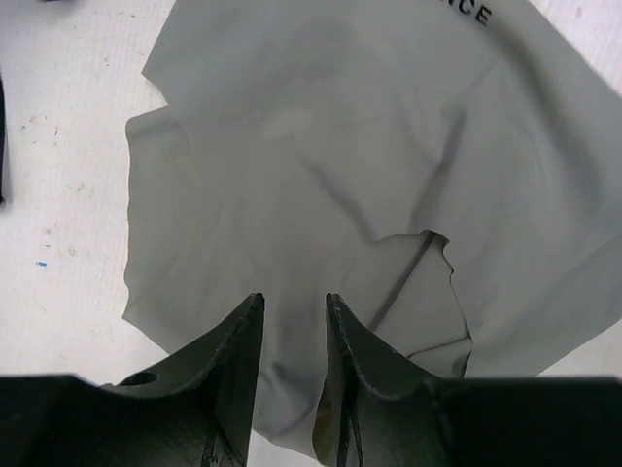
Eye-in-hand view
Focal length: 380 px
Input: How far are you from the grey cloth at (335, 136)? Measure from the fingertips. In cm, please. No need to be exact. Reply in plain English.
Output: 8 centimeters.
